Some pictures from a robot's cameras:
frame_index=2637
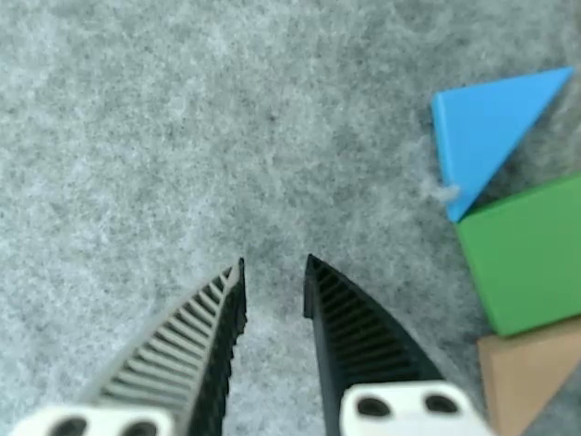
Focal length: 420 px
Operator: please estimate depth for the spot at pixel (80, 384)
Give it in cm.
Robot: 14.0 centimeters
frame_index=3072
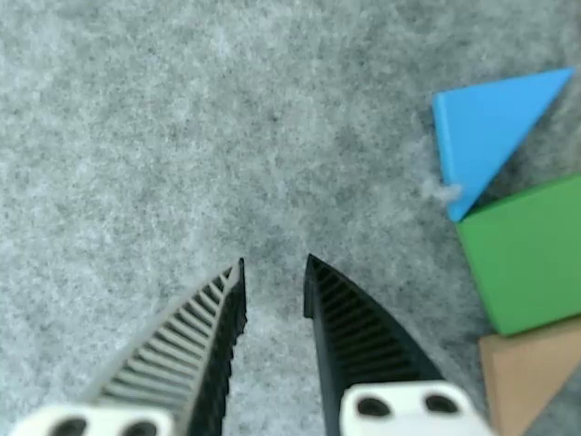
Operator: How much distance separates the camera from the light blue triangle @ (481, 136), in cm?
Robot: 10.7 centimeters
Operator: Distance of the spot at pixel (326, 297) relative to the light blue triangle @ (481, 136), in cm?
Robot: 5.7 centimeters
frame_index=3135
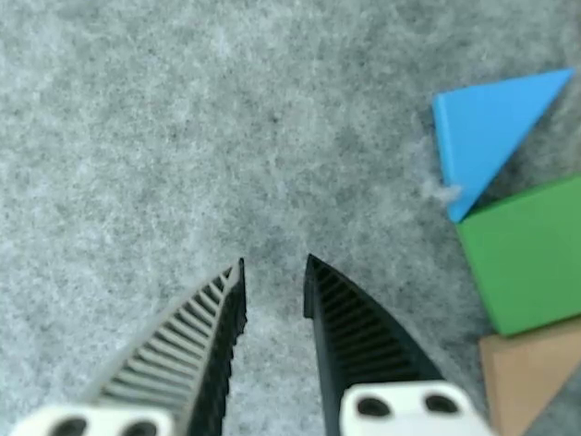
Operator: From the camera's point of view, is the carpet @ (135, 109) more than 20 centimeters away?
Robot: no
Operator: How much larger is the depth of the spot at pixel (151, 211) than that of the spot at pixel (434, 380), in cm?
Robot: 4.7 centimeters
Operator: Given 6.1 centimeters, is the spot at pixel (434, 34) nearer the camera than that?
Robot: no
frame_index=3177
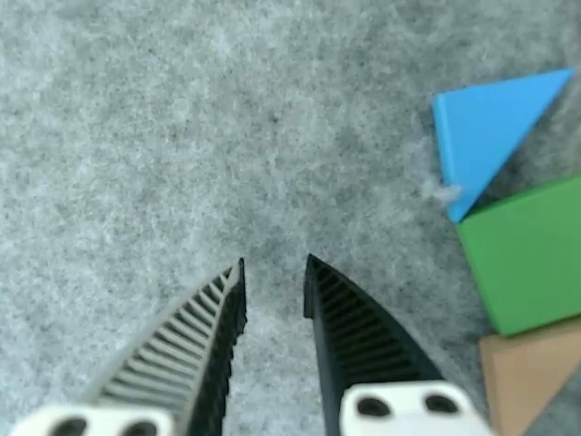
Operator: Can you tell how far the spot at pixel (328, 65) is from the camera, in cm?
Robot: 11.8 centimeters
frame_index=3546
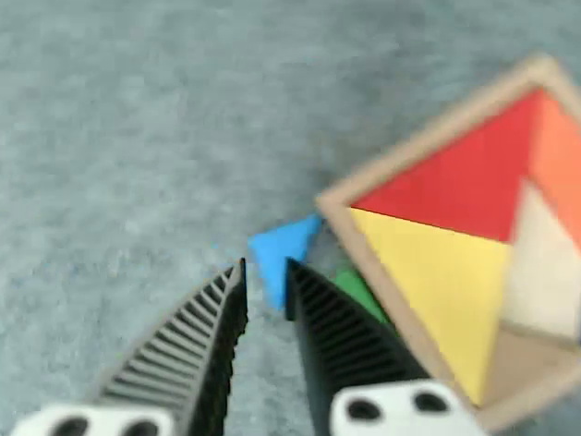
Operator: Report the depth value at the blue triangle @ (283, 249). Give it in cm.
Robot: 18.7 centimeters
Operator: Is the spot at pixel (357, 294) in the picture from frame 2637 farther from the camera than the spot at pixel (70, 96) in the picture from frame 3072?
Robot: no
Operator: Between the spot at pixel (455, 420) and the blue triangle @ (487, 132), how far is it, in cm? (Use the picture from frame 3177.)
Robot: 7.1 centimeters
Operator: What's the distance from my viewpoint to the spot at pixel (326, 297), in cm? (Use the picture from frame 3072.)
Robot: 10.8 centimeters
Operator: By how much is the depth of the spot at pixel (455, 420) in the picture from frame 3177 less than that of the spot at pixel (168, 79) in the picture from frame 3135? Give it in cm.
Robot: 5.3 centimeters
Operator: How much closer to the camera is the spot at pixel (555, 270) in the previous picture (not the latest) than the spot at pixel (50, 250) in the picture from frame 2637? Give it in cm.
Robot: 2.1 centimeters
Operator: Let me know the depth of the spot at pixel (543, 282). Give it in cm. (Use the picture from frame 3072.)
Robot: 11.3 centimeters
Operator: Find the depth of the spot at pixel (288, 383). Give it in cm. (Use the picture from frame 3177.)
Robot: 13.4 centimeters
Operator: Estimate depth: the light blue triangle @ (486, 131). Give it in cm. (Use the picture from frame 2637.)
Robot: 10.6 centimeters
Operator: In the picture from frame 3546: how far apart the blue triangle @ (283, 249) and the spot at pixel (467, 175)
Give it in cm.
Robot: 8.7 centimeters
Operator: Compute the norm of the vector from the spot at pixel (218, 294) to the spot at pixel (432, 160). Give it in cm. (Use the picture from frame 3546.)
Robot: 12.0 centimeters
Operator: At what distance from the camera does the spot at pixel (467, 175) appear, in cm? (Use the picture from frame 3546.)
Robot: 18.1 centimeters
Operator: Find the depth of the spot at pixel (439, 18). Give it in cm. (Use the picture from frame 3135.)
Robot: 11.3 centimeters
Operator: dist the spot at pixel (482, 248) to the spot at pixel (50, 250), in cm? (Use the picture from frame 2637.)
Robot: 12.9 centimeters
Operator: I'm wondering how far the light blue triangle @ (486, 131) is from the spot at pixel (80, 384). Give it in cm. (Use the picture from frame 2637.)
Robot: 14.7 centimeters
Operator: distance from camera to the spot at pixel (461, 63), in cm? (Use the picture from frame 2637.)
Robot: 11.4 centimeters
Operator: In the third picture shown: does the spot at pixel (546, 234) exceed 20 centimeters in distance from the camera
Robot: no
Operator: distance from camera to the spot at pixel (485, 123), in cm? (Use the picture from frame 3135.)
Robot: 10.7 centimeters
